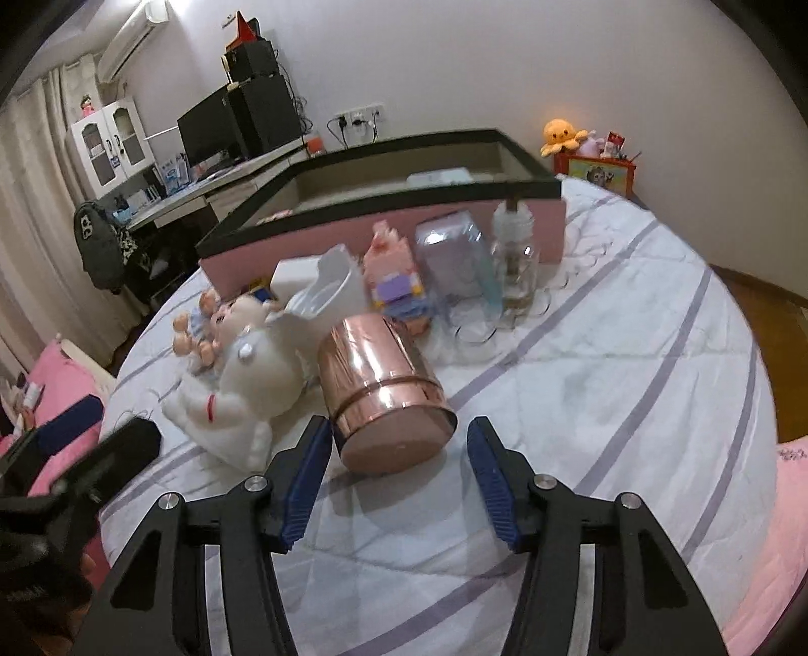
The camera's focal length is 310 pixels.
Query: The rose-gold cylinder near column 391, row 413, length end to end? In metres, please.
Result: 0.063 m
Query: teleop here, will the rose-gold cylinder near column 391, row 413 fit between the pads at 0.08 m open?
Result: Yes
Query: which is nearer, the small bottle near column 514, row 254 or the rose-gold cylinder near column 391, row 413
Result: The rose-gold cylinder
